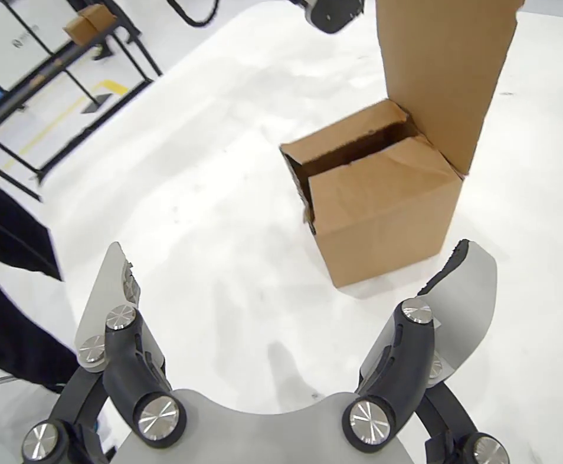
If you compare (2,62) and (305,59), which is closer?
(305,59)

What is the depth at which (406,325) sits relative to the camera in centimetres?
7.5

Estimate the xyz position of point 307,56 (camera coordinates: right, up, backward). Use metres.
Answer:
(0.032, 0.258, -0.412)

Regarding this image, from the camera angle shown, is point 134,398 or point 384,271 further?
point 384,271

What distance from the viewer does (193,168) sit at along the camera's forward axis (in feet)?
1.182

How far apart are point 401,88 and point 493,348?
161mm

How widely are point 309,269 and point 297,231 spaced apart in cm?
4.0

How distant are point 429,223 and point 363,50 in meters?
0.318

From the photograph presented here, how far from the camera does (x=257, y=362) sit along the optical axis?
0.205 meters

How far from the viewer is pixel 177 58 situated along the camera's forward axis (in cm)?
220.4

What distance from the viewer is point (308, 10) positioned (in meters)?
0.243

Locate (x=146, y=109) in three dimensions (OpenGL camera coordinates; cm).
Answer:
(-26.0, 22.3, -50.9)

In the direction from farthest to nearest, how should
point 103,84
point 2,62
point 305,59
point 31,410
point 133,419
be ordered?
point 2,62 → point 103,84 → point 31,410 → point 305,59 → point 133,419

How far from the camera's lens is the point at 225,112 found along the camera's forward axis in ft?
1.331

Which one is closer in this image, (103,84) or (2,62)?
(103,84)

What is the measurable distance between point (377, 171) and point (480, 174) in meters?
0.129

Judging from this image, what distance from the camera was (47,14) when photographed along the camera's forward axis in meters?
3.000

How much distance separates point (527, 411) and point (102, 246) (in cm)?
41.4

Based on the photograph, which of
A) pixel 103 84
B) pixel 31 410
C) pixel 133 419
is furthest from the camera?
pixel 103 84

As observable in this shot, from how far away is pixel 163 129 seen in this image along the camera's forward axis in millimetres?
445

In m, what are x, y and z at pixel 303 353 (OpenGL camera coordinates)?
(0.012, -0.088, -0.199)

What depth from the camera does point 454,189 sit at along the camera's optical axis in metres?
0.142

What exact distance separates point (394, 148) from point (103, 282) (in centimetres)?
15.3
